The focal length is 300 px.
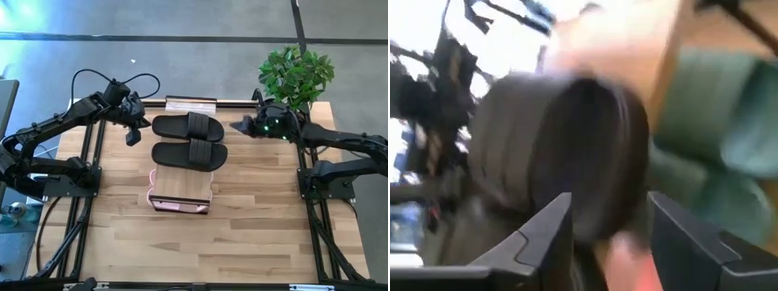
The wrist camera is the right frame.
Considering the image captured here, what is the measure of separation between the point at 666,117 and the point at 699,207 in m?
0.092

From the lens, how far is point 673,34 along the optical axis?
204mm

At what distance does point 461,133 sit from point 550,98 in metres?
0.270

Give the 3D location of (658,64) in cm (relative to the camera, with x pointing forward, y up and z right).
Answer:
(20.7, 5.5, 5.1)

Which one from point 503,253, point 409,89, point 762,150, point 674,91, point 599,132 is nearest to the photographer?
point 503,253

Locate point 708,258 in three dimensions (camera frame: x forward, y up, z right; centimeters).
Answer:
(6.3, -2.4, 2.6)

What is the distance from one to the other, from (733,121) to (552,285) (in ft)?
0.797

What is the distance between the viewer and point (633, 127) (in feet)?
0.574

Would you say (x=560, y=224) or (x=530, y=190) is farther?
(x=530, y=190)

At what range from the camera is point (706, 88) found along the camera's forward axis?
273mm

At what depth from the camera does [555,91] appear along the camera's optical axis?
19.5 centimetres

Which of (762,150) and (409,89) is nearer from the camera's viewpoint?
(762,150)

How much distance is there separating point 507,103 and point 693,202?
0.563ft

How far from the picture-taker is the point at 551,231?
0.073 metres

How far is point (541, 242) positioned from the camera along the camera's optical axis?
0.219 ft

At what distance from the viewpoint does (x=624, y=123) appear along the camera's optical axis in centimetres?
17.4

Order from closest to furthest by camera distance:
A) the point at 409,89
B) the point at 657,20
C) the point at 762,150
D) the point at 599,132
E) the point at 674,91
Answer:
the point at 599,132, the point at 657,20, the point at 762,150, the point at 674,91, the point at 409,89

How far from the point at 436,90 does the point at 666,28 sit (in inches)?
12.71

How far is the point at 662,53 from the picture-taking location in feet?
0.676

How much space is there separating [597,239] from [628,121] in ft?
0.235

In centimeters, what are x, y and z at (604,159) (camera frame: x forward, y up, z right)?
(18.2, -0.8, 1.2)

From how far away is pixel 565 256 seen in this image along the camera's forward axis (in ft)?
0.264

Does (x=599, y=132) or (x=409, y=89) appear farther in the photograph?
(x=409, y=89)
